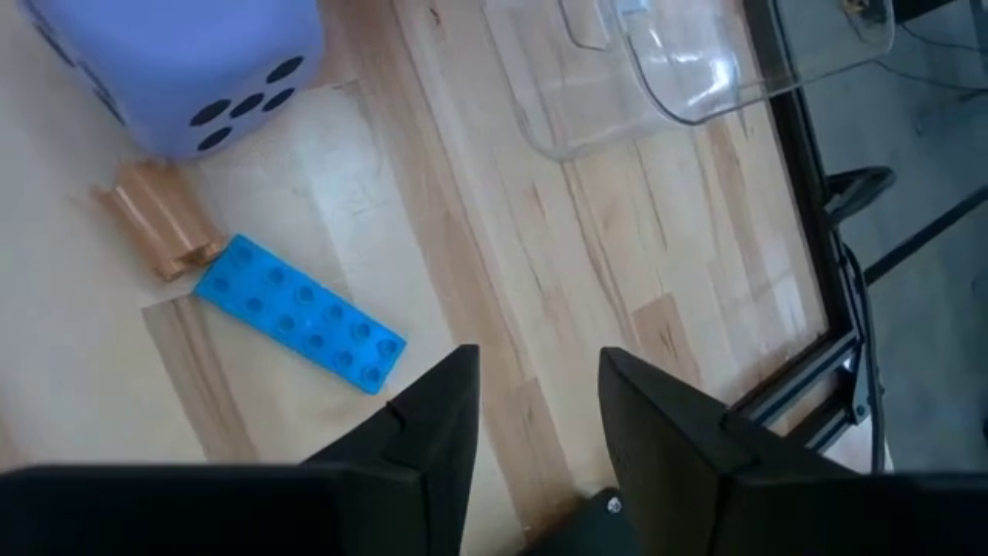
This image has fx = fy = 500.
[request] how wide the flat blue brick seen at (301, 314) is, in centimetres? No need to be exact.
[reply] roughly 3 centimetres
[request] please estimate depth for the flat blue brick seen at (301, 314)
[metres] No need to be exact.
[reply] Close to 0.24 metres.
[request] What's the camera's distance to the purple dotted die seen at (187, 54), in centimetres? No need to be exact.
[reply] Looks like 16 centimetres.
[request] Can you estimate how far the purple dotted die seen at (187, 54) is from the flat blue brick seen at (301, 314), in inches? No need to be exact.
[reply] Estimated: 5 inches.
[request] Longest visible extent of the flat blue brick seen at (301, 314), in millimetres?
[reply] It measures roughly 97 millimetres.
